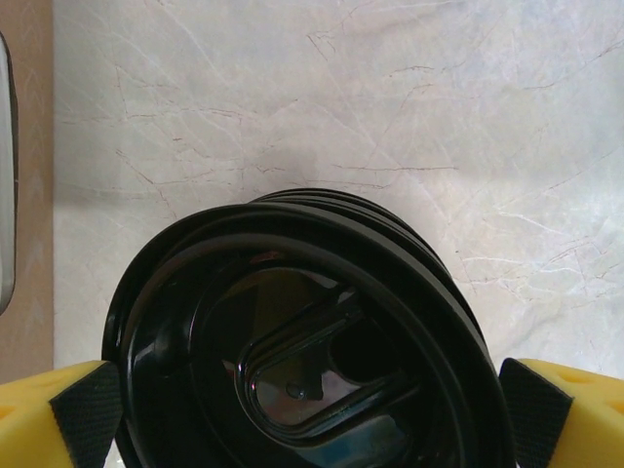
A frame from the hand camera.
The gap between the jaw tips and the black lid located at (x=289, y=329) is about 14 mm.
